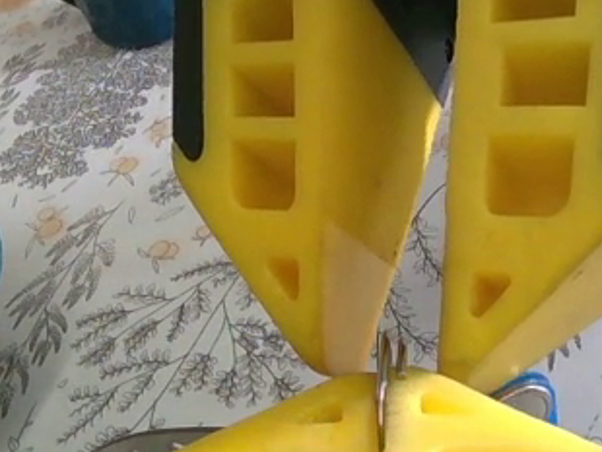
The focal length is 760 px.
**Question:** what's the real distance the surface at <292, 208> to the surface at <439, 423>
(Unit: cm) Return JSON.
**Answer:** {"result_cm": 3.9}

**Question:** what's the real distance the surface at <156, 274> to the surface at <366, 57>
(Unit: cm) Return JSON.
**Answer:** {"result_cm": 23.1}

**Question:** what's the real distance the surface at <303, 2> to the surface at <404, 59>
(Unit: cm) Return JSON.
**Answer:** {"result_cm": 3.1}

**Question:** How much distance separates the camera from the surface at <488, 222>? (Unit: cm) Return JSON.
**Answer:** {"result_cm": 9.1}

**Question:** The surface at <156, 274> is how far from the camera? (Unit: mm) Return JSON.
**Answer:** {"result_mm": 330}

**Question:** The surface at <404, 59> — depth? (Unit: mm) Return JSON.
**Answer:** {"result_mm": 130}

